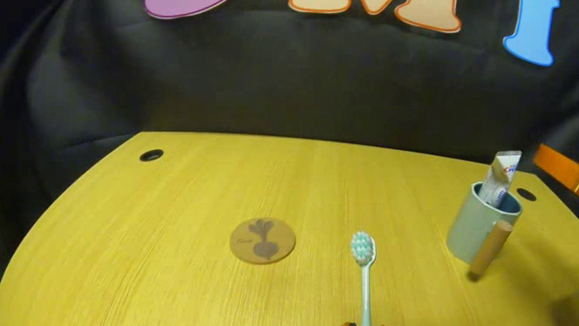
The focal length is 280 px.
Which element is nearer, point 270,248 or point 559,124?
point 270,248

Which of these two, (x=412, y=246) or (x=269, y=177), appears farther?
(x=269, y=177)

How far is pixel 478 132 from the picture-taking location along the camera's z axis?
554 mm

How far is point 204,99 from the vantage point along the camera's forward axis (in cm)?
59.9

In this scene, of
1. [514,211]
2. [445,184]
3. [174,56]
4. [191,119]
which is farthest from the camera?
[191,119]

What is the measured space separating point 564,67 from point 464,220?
24.94 inches

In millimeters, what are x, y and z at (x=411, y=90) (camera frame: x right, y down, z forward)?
(242, -186, 535)

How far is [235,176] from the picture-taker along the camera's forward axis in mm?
484

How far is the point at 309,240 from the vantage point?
0.339 metres

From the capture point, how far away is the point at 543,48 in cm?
41.7

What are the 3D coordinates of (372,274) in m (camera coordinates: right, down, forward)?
(0.090, 0.142, 0.279)

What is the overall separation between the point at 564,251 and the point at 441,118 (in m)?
0.414

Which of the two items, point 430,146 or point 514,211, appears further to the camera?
point 430,146

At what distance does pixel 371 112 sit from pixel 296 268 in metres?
0.416

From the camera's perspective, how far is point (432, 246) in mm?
320

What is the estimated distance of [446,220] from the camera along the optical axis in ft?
1.216

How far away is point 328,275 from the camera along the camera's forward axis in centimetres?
28.1

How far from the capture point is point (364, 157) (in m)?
0.565

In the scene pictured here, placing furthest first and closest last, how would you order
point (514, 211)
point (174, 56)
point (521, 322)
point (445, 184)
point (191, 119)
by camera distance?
point (191, 119) > point (174, 56) > point (445, 184) > point (514, 211) > point (521, 322)

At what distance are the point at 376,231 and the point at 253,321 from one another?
8.34 inches

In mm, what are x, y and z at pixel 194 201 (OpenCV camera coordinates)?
(-151, 60, 415)

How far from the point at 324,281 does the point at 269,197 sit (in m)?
0.190

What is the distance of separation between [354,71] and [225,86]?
0.883 ft
